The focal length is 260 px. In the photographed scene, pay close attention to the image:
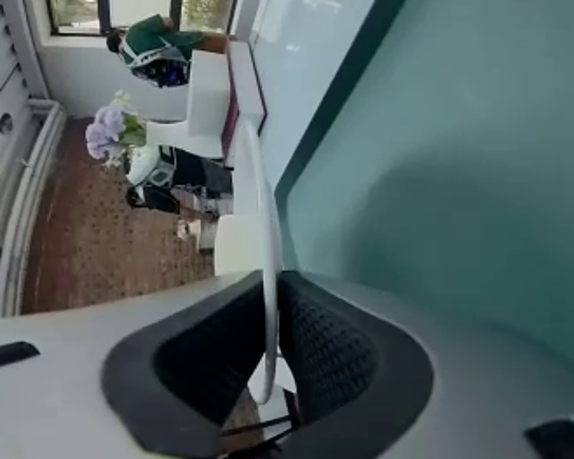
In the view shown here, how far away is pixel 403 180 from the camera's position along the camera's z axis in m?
0.16

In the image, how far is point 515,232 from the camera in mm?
99

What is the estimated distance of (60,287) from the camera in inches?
91.14

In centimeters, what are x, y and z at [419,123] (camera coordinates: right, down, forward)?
(7.8, -5.8, 13.6)

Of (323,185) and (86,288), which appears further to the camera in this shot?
(86,288)

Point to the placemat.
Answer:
(564, 147)

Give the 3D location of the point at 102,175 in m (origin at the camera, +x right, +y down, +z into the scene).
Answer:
(-2.264, -0.542, 2.810)

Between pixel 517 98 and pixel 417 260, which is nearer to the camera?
pixel 517 98

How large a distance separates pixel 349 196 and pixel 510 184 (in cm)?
12.4

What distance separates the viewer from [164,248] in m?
2.86

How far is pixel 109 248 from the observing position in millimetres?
2626

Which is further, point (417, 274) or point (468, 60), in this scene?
point (417, 274)

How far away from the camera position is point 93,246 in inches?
100.92

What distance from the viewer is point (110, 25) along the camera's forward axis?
79.19 inches

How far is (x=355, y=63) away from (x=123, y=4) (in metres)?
3.28

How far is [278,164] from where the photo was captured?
35.3 cm

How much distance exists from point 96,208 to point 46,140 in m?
1.05

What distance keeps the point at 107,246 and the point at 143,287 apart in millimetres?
593
